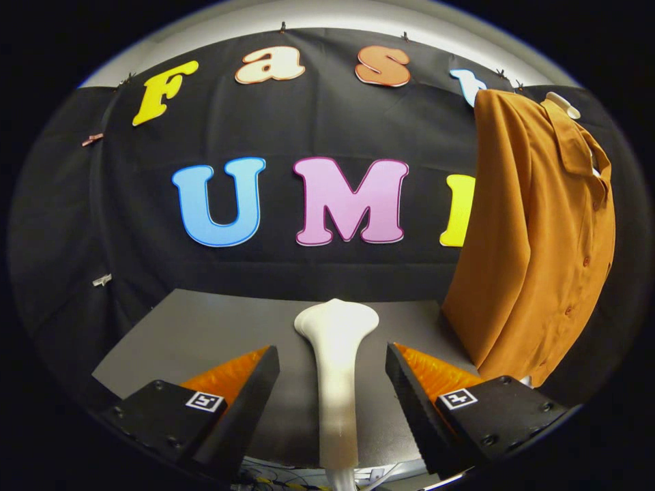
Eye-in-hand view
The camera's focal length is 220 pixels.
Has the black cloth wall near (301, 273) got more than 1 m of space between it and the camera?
no
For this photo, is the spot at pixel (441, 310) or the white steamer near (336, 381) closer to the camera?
the white steamer near (336, 381)
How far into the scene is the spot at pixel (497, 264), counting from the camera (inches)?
7.4 in
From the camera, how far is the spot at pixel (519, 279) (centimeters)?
16.0 cm
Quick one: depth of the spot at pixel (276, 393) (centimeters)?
19.6 cm
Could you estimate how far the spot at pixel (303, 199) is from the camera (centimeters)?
69.0 cm
